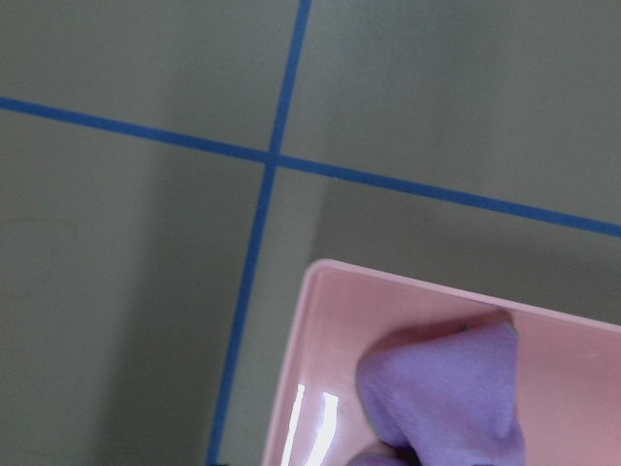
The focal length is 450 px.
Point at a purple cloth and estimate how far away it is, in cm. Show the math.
Pixel: (439, 397)
Endpoints: (362, 404), (514, 394)
Size in pixels = √((514 - 362)² + (404 - 394)²) = 152 px
Physical size ≈ 11.9 cm
Depth = focal length × physical size / size in pixels = 450 × 11.9 / 152 = 35.2 cm
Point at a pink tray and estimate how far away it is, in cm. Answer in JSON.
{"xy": [356, 311], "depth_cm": 37.9}
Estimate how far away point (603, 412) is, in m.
0.376
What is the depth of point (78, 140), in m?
0.391
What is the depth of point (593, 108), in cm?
38.7
